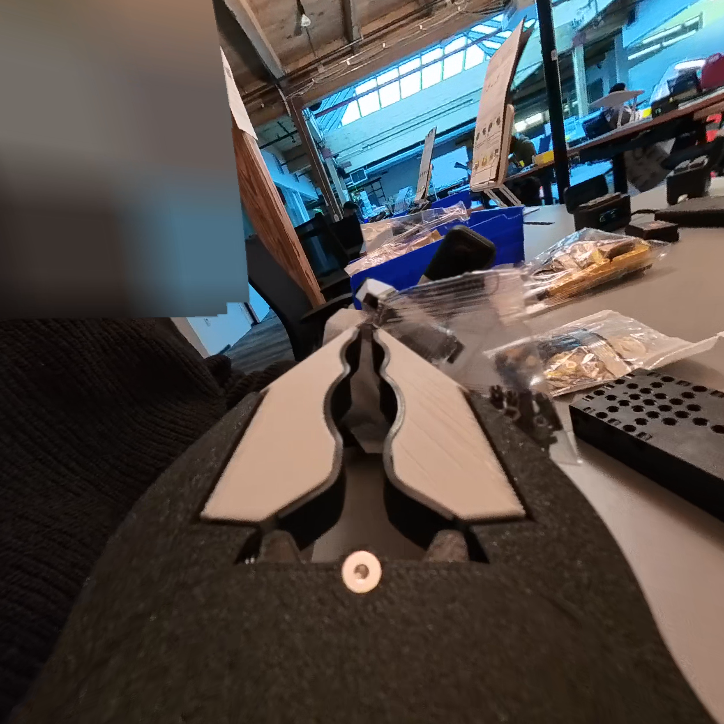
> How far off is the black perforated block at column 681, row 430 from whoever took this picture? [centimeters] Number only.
15.9
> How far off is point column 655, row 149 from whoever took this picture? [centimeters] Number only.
256.7
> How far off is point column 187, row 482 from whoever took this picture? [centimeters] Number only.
7.1
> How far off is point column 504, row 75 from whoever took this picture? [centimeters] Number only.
110.8
